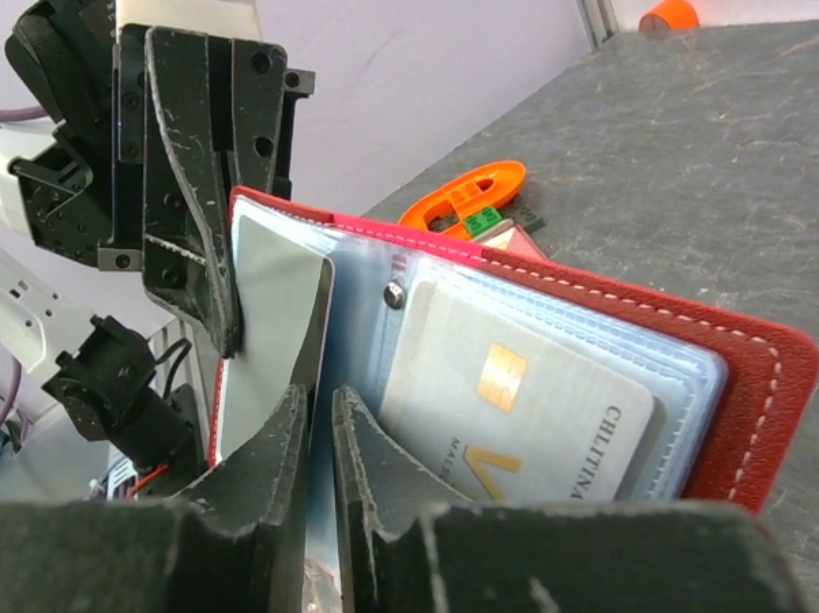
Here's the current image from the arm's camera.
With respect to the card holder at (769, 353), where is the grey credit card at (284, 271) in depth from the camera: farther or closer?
farther

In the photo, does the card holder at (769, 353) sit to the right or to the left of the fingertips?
right

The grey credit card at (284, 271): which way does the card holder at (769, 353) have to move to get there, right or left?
left

